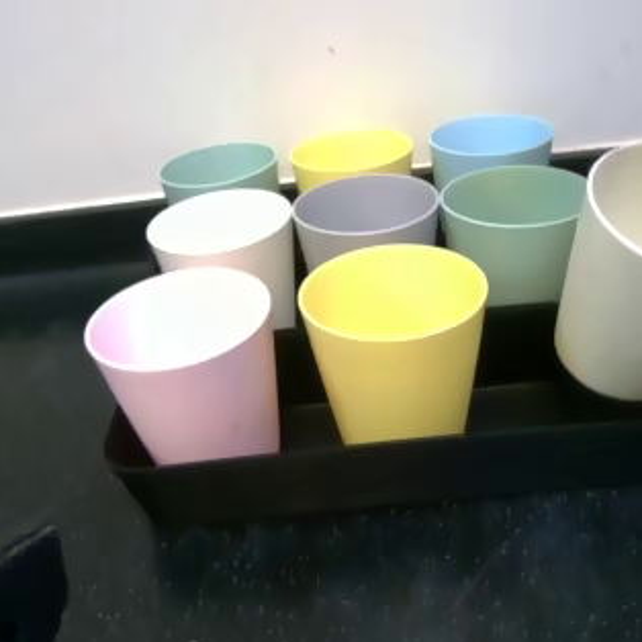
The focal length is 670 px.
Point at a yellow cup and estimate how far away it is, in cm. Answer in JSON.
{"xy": [391, 297], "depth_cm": 29.8}
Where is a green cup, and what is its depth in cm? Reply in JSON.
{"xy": [510, 205], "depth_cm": 37.1}
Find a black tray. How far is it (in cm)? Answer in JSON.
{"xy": [555, 438], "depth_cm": 26.2}
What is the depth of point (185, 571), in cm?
27.3
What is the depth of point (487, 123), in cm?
41.4
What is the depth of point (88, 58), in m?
0.439
